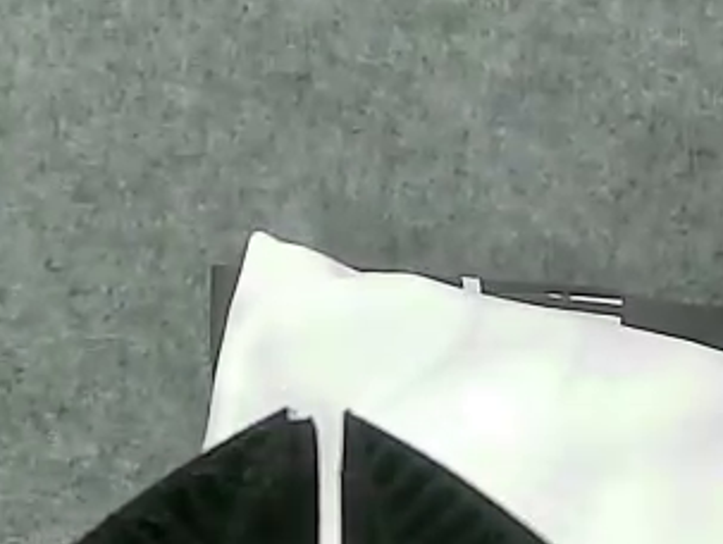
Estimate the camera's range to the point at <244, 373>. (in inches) About 9.7 inches
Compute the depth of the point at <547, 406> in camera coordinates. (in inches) About 9.9 inches
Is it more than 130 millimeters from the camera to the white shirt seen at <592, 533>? Yes
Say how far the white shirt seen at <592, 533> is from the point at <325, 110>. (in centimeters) About 12.4 centimeters
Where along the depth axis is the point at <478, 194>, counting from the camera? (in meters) About 0.282 meters
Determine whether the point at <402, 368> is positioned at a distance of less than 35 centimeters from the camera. Yes
